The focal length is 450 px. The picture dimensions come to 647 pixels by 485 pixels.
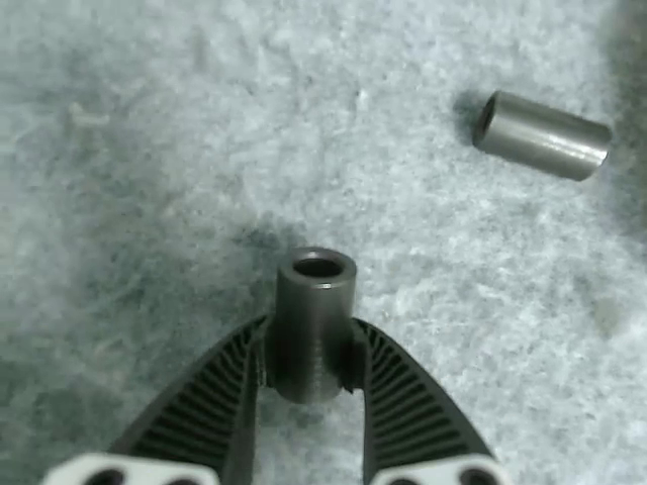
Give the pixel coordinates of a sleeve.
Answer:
[315, 303]

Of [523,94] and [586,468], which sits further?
[523,94]

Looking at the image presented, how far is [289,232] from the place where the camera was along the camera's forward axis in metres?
0.132

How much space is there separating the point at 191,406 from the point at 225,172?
7.2 centimetres

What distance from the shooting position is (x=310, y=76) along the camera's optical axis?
0.145 meters

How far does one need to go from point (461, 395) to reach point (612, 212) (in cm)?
7.4

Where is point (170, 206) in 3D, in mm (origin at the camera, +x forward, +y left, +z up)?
(132, 47, 10)

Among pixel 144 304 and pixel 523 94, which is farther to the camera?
pixel 523 94

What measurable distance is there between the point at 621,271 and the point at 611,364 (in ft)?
0.091

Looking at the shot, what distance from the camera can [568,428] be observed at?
4.90 inches

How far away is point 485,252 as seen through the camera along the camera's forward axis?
0.135 metres

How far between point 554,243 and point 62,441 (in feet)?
0.476

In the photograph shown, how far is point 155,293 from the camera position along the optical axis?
0.125 metres

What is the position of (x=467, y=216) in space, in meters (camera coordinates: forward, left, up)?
(0.137, -0.040, 0.008)

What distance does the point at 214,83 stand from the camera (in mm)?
142

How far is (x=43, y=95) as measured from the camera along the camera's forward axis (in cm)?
13.7

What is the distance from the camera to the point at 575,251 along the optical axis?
0.137 meters
